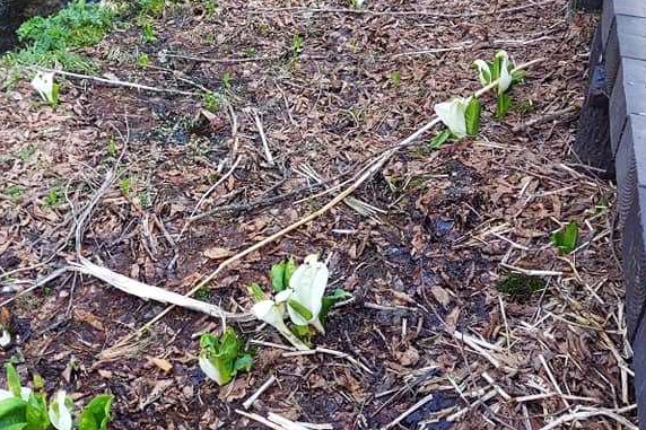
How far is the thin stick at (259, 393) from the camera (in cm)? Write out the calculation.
Edges: (243, 408), (275, 377)
Real span ≈ 10.3 cm
Span in pixels = √((275 - 243)² + (408 - 377)²) = 45 px
Focal length ≈ 750 px
Depth = focal length × real span / span in pixels = 750 × 10.3 / 45 = 171.7 cm
